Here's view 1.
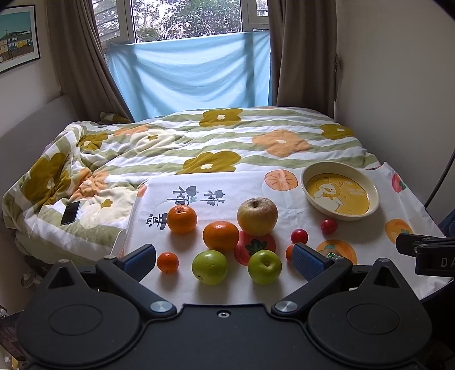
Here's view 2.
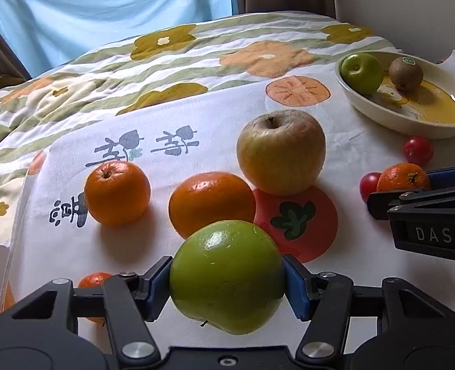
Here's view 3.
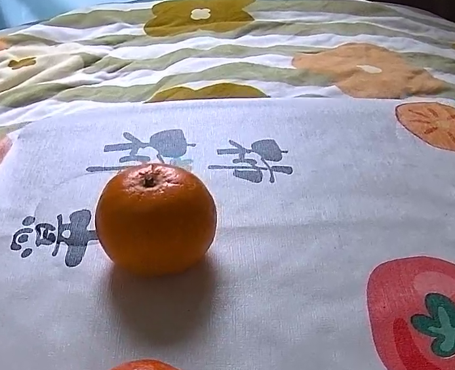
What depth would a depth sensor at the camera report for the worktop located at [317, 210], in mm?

278 mm

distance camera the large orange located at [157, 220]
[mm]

217 mm

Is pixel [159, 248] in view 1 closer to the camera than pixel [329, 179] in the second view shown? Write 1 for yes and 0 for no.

0

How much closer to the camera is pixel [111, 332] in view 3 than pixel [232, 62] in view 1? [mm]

1214 mm

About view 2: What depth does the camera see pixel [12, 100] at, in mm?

904 mm

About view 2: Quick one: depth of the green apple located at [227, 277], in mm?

113 mm

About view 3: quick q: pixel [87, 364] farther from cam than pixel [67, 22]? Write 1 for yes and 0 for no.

0

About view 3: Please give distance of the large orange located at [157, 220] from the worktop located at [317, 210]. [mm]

103 mm

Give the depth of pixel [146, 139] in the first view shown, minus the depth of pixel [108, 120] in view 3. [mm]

757 mm

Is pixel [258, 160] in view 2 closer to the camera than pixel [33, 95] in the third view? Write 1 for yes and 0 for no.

1

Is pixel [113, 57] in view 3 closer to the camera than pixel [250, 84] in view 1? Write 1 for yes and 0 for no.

1

